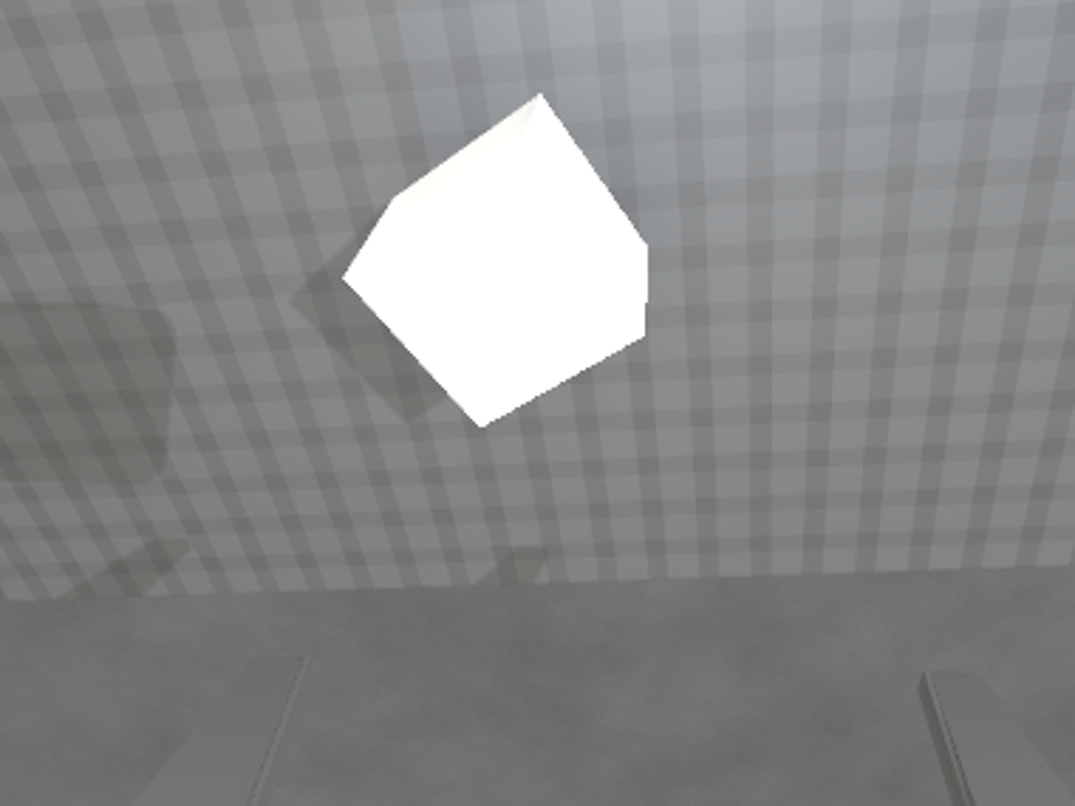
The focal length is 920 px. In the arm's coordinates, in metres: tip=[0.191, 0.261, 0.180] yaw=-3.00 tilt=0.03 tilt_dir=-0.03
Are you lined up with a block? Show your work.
Block: pixel (507, 267)
Going straight down, the gripper lands at: (637, 299)
Offset right in the picture ≈ -0.023 m
Offset up in the picture ≈ 0.027 m
Picture right, in the arm's axes = (cos(yaw), sin(yaw)) = (cos(-3.00), sin(-3.00)) = (-0.990, -0.141)
Picture up, in the arm's axes = (-sin(yaw), cos(yaw)) = (0.141, -0.990)
Move = offset right · picture right + offset up · picture up = -0.023 · (-0.990, -0.141) + 0.027 · (0.141, -0.990) = (0.027, -0.023) m
New position = tip + move = (0.191, 0.261) + (0.027, -0.023) = (0.218, 0.238) m
Length of the move = √(0.027² + (-0.023)²) = 0.035 m
Lined up (within 0.02 m)? 0.035 ≥ 0.02, so no
